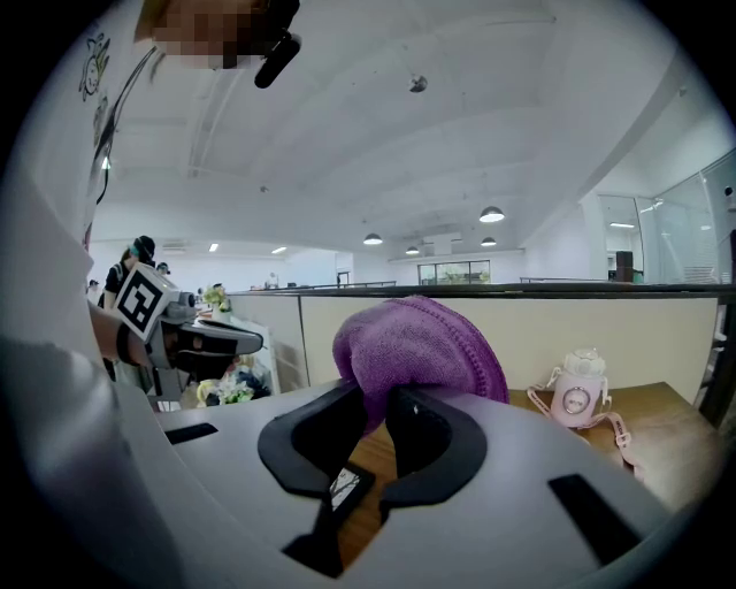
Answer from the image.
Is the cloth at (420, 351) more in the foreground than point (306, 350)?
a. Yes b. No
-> a
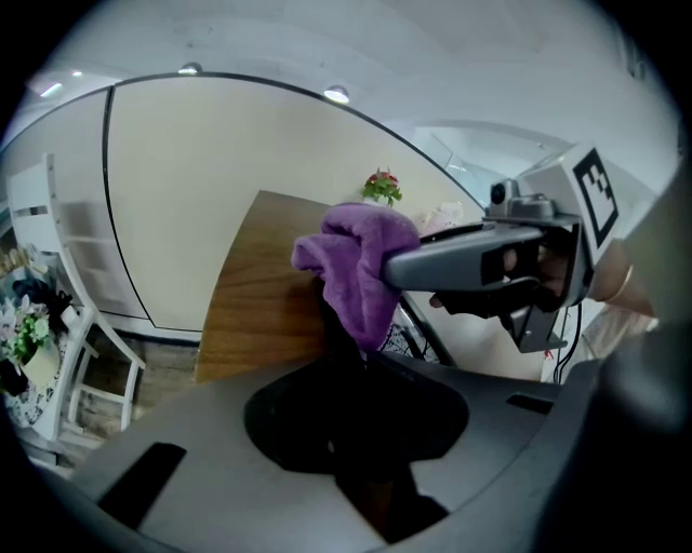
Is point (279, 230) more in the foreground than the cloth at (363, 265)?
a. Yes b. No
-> b
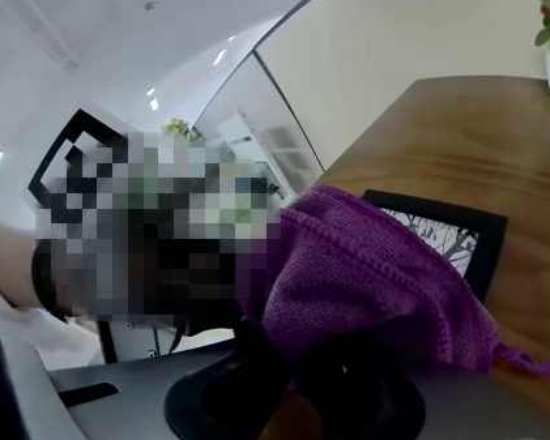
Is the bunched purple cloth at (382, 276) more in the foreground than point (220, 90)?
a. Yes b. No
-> a
